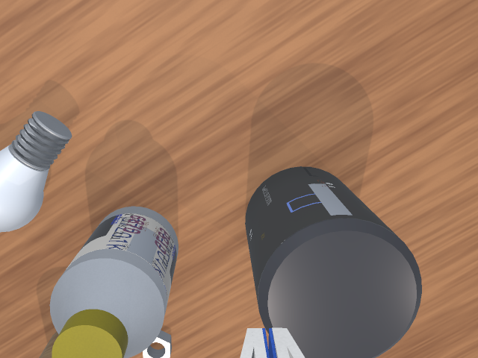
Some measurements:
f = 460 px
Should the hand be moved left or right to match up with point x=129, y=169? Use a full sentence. Relative to the gripper, point x=129, y=169 is on the left.
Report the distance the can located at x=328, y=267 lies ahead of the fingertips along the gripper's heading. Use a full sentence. Projected onto the approach axis, the distance from the fingertips to the can located at x=328, y=267 comes to 8.3 centimeters.
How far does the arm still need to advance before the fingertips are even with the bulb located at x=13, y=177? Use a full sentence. The axial distance from the jaws to the bulb located at x=13, y=177 is 15.2 centimeters.
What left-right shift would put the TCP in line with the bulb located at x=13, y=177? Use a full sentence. The left-right offset of the bulb located at x=13, y=177 with respect to the end effector is 13.0 centimeters left.
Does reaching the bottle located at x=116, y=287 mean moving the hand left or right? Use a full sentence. Relative to the end effector, the bottle located at x=116, y=287 falls on the left.
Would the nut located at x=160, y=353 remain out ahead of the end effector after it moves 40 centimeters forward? no
